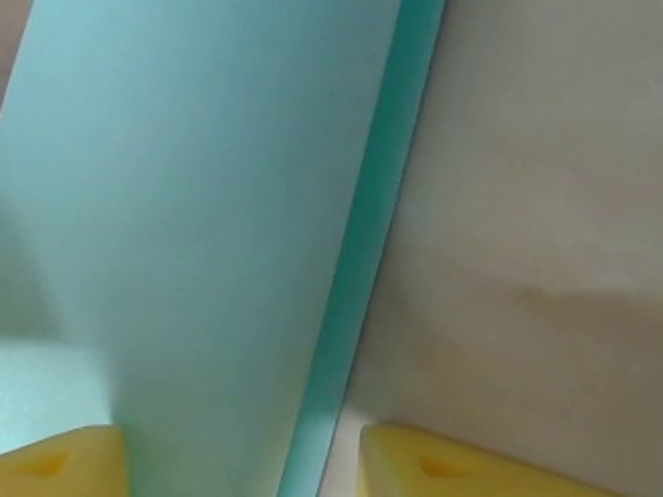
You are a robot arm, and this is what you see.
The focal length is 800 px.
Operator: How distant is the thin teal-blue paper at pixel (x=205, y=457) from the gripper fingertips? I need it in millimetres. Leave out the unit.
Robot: 5
